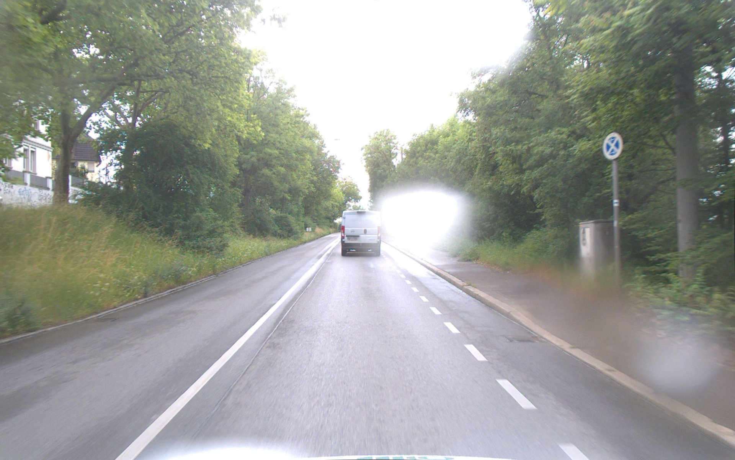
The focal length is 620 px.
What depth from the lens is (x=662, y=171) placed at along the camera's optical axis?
14.7m

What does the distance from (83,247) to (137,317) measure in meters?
5.94

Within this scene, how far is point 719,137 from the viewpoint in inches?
468

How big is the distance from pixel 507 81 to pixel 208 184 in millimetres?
13659

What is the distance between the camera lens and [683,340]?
8148 millimetres

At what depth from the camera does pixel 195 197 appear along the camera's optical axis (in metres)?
25.2

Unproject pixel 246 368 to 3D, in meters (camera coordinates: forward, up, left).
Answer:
(6.93, -1.52, 1.42)

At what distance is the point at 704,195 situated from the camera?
11011 millimetres

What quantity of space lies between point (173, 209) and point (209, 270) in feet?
15.7

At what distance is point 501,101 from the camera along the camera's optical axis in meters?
16.7

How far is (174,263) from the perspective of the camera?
57.9 feet

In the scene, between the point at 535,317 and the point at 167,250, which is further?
the point at 167,250

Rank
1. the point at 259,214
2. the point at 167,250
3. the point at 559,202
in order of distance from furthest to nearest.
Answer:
the point at 259,214, the point at 167,250, the point at 559,202

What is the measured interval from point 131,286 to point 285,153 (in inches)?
1193

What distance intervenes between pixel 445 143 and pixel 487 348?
31085 millimetres

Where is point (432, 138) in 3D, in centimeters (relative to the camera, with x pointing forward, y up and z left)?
(4201, 570, -399)

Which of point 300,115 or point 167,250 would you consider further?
point 300,115

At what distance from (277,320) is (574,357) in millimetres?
4917

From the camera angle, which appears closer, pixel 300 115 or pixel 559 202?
pixel 559 202

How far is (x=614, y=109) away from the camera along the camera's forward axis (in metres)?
12.3

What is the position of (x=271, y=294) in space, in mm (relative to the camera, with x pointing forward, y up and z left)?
(15044, -1572, 2490)

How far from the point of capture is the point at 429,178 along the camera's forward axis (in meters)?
39.1

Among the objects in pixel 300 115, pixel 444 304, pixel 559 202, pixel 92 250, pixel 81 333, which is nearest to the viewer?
pixel 81 333
